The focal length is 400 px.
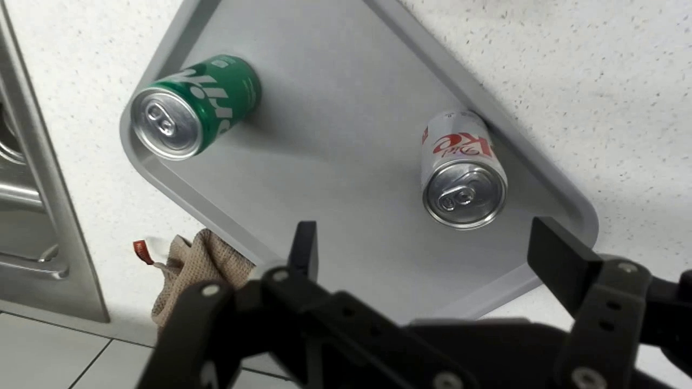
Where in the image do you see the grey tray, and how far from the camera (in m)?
[346, 108], 0.349 m

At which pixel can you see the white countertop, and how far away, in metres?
(621, 81), 0.298 metres

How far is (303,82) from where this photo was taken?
345 mm

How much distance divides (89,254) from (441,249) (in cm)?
45.4

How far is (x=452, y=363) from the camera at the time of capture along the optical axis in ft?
0.25

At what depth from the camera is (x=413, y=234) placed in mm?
400

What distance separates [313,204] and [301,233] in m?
0.26

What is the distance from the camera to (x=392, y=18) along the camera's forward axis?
29.8 cm

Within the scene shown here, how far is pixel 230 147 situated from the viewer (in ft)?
1.28

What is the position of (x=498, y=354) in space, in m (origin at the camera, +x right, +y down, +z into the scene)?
(0.033, 0.035, 0.088)

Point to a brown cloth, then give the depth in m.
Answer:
[203,265], 0.423 m

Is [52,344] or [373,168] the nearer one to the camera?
[373,168]

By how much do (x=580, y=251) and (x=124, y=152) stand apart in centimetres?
43.6

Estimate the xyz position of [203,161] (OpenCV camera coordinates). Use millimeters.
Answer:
(-148, -34, 405)

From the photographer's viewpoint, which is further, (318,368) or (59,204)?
(59,204)

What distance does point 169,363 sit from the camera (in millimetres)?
84

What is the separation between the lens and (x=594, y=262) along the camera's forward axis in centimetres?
12.7

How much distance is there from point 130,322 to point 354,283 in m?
0.37

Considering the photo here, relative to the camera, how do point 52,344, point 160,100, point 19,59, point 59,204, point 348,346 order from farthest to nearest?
point 52,344 > point 59,204 > point 19,59 > point 160,100 > point 348,346

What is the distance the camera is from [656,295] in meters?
0.11
